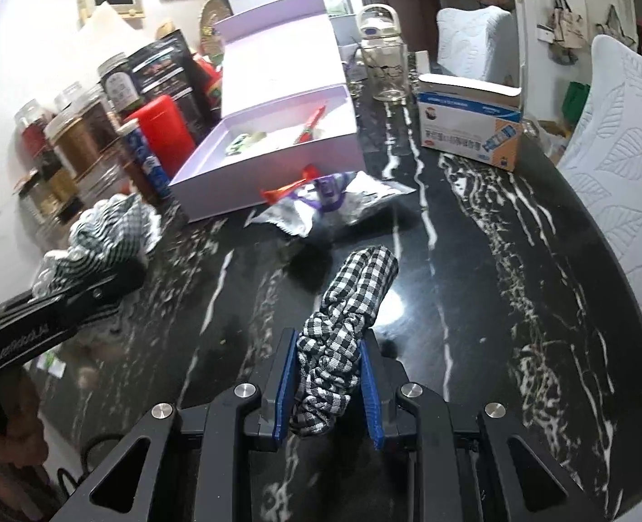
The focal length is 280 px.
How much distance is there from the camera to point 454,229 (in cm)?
21.0

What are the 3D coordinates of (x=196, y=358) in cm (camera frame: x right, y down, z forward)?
(-9.7, 7.5, 19.2)

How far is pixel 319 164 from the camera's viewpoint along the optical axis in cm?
26.7

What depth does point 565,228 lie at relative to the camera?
0.582ft

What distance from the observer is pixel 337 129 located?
315mm

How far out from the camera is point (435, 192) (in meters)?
0.25

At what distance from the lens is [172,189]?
0.29 metres

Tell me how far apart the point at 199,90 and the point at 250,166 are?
13.34 inches

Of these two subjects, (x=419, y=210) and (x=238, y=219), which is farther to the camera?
(x=238, y=219)

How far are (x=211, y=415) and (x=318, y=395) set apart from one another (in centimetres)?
4.5

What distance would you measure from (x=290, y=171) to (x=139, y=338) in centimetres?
22.5

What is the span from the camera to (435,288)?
0.595 feet

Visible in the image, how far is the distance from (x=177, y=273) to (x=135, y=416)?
0.15 meters

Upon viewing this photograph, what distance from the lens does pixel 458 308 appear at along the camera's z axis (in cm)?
16.6

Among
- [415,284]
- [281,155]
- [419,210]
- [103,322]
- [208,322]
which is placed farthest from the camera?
[281,155]

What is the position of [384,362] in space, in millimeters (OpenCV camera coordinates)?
(21, 34, 88)

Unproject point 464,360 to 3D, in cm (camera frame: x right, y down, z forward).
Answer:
(8.5, 5.9, 14.3)

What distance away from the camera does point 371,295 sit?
0.406ft

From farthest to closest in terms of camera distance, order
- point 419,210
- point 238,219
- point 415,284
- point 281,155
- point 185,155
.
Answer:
point 185,155, point 238,219, point 281,155, point 419,210, point 415,284

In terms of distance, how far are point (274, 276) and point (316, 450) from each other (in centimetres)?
13.9

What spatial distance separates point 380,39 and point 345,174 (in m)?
0.45

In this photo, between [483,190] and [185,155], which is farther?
[185,155]

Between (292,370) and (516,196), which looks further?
(516,196)
